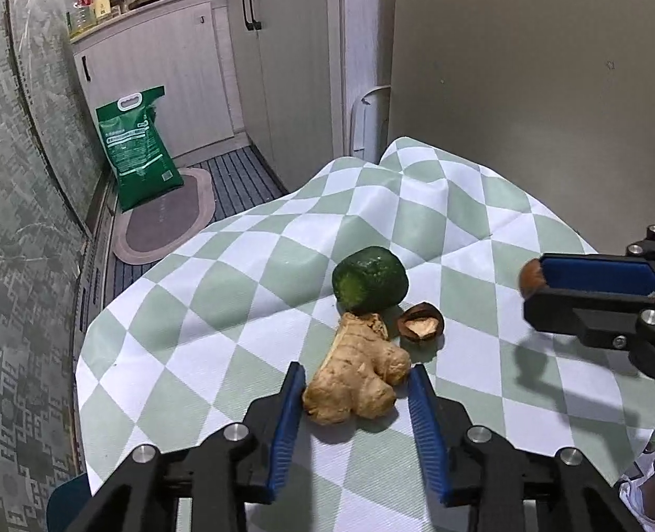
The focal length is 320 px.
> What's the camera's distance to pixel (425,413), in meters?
0.088 meters
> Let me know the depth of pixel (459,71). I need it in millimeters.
280 millimeters
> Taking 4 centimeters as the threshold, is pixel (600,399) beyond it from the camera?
yes
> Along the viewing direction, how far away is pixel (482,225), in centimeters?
17.4 centimeters
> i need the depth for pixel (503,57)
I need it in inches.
8.7 inches
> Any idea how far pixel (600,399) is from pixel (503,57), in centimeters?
28.9 centimeters
